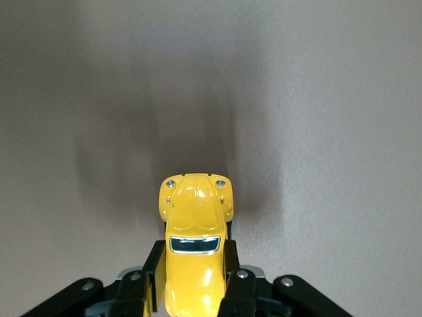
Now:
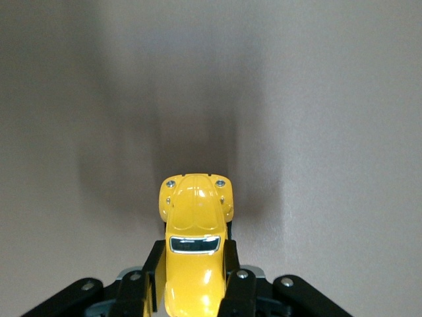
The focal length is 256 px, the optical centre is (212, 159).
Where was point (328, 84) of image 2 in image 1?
[326, 182]
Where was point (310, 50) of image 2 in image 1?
[309, 151]
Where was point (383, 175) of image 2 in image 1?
[382, 267]
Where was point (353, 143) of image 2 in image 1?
[352, 237]
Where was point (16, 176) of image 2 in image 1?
[27, 268]
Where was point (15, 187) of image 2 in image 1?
[27, 279]
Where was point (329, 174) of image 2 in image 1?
[329, 265]
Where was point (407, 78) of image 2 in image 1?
[403, 177]
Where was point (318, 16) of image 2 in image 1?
[316, 119]
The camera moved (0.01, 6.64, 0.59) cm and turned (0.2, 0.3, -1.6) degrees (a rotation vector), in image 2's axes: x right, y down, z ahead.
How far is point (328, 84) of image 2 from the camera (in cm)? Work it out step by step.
In image 1: (326, 182)
Lens distortion: small
Without the rotation = (326, 182) rotated by (-0.2, -0.3, 1.6) degrees = (324, 186)
Disparity in y = 186 - 84 = 102 px
Pixels from centre = 186 - 159 = 27 px
Depth = (focal length * move down - pixels from centre * move ahead) / disparity = (256 * 6.64 - 27 * 0.59) / 102 = (1699.84 - 15.93) / 102 = 1683.91 / 102 = 16.5 cm
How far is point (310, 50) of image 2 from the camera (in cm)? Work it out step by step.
In image 1: (309, 151)
Lens distortion: small
Without the rotation = (309, 151) rotated by (-0.2, -0.3, 1.6) degrees = (308, 155)
Disparity in y = 155 - 50 = 105 px
Pixels from centre = 155 - 159 = -4 px
Depth = (focal length * move down - pixels from centre * move ahead) / disparity = (256 * 6.64 - (-4) * 0.59) / 105 = (1699.84 - (-2.36)) / 105 = 1702.2 / 105 = 16.2 cm
